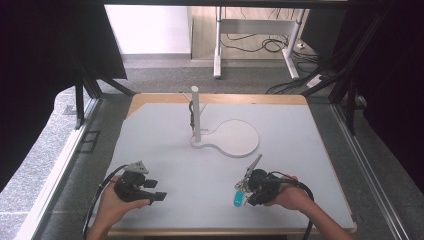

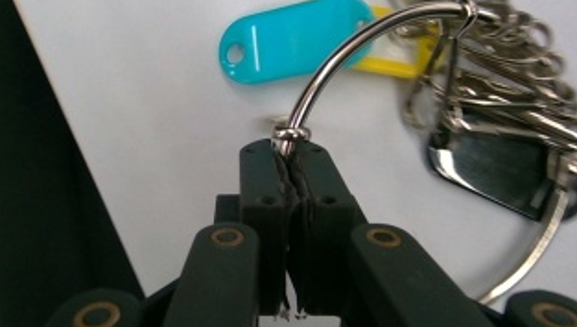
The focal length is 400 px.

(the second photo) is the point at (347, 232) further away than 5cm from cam Yes
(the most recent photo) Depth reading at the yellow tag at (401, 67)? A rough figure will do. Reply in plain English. Roughly 12cm from the viewpoint.
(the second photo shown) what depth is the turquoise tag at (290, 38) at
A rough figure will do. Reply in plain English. Its depth is about 12cm.
